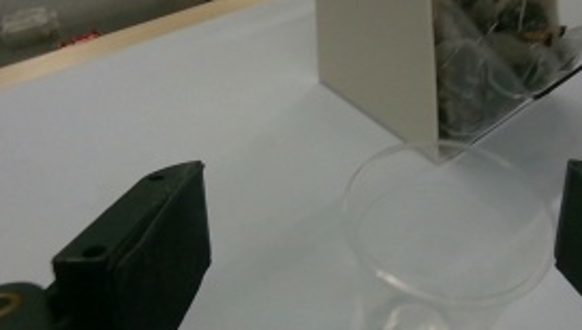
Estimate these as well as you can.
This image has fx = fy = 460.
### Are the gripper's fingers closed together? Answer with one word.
No

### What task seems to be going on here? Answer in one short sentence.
The gripper seems to be about to grasp a clear plastic cup.

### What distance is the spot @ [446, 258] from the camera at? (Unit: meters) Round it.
0.19 m

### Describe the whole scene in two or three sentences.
Two dark gripper fingers reach over a pale tabletop, with a clear, round-rimmed plastic cup between them. Behind it stands an off-white box-like object with clear, shiny material showing on its open side. A light wooden edge runs along the far side of the table, with a dim background beyond it.

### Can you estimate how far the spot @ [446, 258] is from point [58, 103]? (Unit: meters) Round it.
0.31 m

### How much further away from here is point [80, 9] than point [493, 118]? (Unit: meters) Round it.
1.67 m

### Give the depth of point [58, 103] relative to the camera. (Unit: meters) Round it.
0.37 m

